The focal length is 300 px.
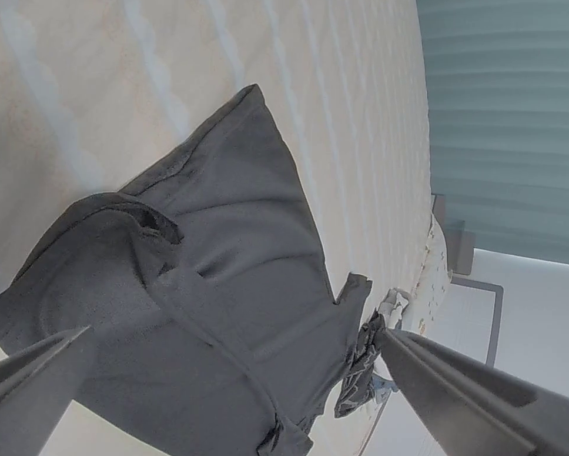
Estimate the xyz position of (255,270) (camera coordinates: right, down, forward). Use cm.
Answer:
(-2.8, 4.3, 30.5)

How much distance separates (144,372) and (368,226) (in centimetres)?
51.4

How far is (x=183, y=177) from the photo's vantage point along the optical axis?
207 millimetres

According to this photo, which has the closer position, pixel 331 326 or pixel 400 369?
pixel 400 369

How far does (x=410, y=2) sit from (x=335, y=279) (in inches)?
38.41

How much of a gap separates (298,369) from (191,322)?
0.897 ft

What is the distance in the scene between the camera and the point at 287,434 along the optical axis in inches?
17.94

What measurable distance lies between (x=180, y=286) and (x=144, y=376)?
0.077m

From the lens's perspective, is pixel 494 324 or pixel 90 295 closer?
pixel 90 295

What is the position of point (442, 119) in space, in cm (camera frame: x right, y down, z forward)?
(86.1, -55.4, 150.4)

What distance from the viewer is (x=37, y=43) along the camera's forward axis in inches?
4.34

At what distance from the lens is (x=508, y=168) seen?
4.853 ft

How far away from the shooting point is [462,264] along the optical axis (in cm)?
177.1

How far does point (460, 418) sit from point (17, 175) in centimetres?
20.1

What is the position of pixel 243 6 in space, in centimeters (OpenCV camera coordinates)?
(-3.2, -19.9, 23.2)

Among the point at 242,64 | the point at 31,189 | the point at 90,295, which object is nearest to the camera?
the point at 31,189

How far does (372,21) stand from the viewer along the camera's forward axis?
0.519 m

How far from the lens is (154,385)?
0.720 feet

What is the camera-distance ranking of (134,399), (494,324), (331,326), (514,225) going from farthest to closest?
(514,225) > (494,324) > (331,326) > (134,399)

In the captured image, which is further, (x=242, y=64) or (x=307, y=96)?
(x=307, y=96)

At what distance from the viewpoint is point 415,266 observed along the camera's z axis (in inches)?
48.76

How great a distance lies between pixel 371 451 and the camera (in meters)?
1.129

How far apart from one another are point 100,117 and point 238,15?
0.533ft
